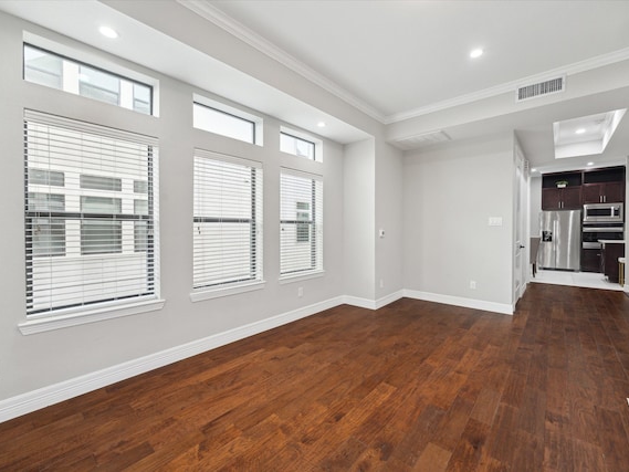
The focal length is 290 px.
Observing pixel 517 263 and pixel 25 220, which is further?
pixel 517 263

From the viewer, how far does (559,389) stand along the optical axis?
230 centimetres

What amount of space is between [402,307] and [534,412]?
263 centimetres

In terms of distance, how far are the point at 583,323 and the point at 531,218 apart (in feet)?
19.3

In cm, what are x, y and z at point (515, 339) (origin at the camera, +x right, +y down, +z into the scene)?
(227, 117, 333)

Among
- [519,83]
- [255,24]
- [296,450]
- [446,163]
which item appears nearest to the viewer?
[296,450]

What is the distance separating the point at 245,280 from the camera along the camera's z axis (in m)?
3.51

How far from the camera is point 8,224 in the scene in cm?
195

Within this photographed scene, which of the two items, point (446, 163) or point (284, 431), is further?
point (446, 163)

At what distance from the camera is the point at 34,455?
163 cm

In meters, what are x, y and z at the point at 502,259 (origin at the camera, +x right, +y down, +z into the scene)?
(2.77, 0.34, 4.34)

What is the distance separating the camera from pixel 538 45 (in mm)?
2835

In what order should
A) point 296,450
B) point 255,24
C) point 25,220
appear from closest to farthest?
point 296,450
point 25,220
point 255,24

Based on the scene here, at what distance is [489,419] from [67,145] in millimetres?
3563

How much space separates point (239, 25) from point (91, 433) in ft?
10.6

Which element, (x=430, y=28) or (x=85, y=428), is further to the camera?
(x=430, y=28)

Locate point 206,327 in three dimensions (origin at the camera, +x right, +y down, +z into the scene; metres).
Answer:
(-1.12, 0.95, 3.04)

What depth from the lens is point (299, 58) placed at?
10.1 feet

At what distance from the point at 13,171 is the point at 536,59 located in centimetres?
467

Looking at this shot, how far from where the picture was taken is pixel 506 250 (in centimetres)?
429

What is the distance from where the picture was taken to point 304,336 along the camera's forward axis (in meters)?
3.45

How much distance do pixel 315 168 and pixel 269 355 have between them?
8.70ft

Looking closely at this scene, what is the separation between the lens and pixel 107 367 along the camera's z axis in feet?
7.79
